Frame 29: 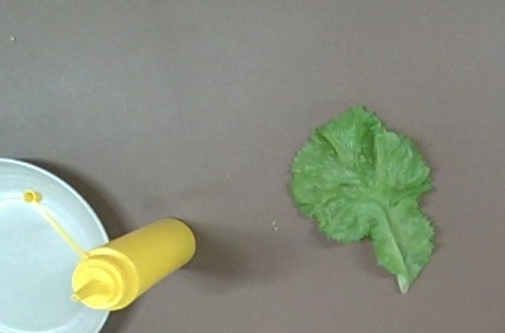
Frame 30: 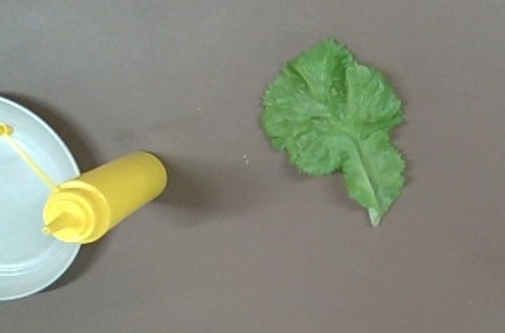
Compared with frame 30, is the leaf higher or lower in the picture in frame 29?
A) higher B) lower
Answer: B
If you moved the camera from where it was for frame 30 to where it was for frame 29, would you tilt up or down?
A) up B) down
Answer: A
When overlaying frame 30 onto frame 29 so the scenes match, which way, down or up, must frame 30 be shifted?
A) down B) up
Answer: A
